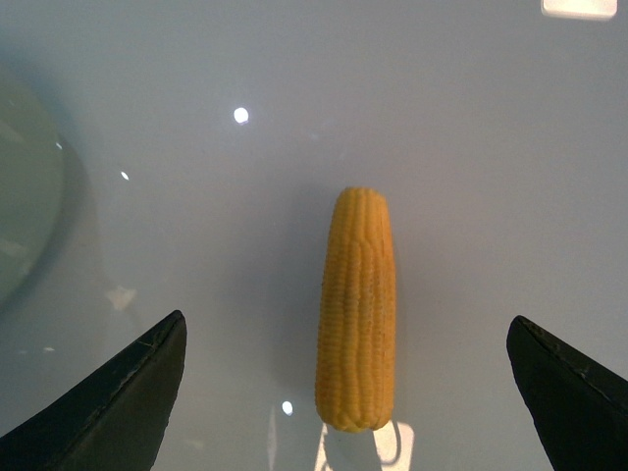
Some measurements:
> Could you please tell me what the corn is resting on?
The corn is resting on a smooth, shiny grey surface.
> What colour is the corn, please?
The corn is yellow-orange.
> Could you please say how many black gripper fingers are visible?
Two black gripper fingers are visible.
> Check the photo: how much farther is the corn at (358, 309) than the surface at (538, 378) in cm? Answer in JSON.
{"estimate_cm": 14.7}
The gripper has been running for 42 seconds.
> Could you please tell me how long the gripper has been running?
The gripper has been running for 42 seconds.
